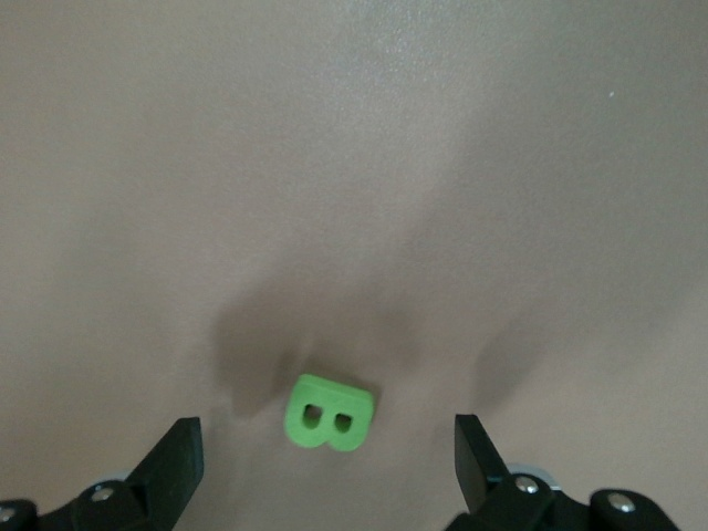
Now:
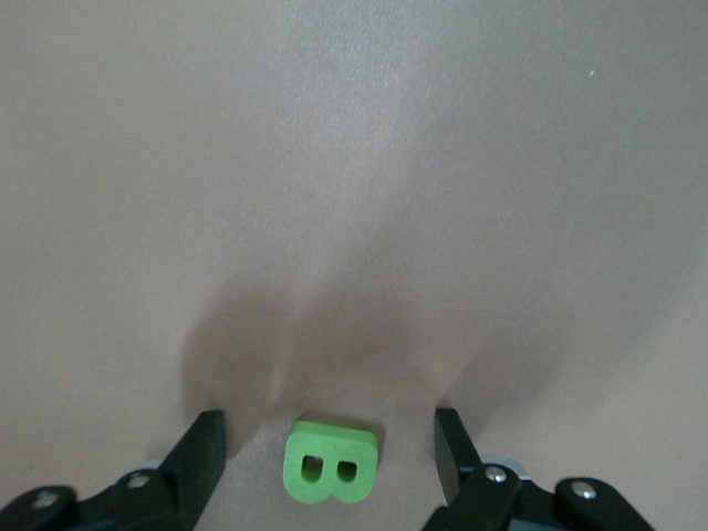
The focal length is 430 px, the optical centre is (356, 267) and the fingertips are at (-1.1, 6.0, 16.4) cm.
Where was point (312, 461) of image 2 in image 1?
[313, 410]
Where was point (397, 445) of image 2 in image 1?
[392, 405]
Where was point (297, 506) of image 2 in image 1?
[294, 448]
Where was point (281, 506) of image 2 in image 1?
[280, 446]
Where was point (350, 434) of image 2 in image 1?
[349, 390]
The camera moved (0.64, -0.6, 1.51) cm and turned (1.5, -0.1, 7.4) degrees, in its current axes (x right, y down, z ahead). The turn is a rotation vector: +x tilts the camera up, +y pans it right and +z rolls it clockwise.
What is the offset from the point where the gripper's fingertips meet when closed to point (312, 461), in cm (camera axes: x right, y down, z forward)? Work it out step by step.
Match in image 1: (313, 410)
Lens distortion: small
Corrected for the turn = (313, 410) rotated by (-1.5, 0.1, -7.4) degrees = (333, 427)
Disparity in y = 427 − 461 = -34 px
Pixels from centre = 427 − 267 = 160 px
Depth = (focal length × move down − pixels from centre × move ahead) / disparity = (430 × (-0.6) − 160 × 1.51) / (-34) = (-258 − 241.6) / (-34) = -499.6 / (-34) = 14.7 cm
Right of the camera = (x − centre x) × depth / focal length = (312 − 356) × 14.7 / 430 = -1.5 cm
Down from the camera = (y − centre y) × depth / focal length = (461 − 267) × 14.7 / 430 = 6.6 cm
Offset = (right, down, depth) − fingertips = (-1.5, 6.6, 14.7) − (-1.1, 6.0, 16.4) = (-0.4, 0.6, -1.7) cm
Between the fingers? yes
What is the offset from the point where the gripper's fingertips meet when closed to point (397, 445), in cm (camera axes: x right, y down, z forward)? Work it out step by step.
Match in image 1: (392, 405)
Lens distortion: small
Corrected for the turn = (392, 405) rotated by (-1.5, 0.1, -7.4) degrees = (411, 412)
Disparity in y = 412 − 445 = -33 px
Pixels from centre = 412 − 267 = 145 px
Depth = (focal length × move down − pixels from centre × move ahead) / disparity = (430 × (-0.6) − 145 × 1.51) / (-33) = (-258 − 218.95) / (-33) = -476.95 / (-33) = 14.5 cm
Right of the camera = (x − centre x) × depth / focal length = (397 − 356) × 14.5 / 430 = 1.4 cm
Down from the camera = (y − centre y) × depth / focal length = (445 − 267) × 14.5 / 430 = 6.0 cm
Offset = (right, down, depth) − fingertips = (1.4, 6.0, 14.5) − (-1.1, 6.0, 16.4) = (2.5, 0.0, -1.9) cm
Between the fingers? maybe
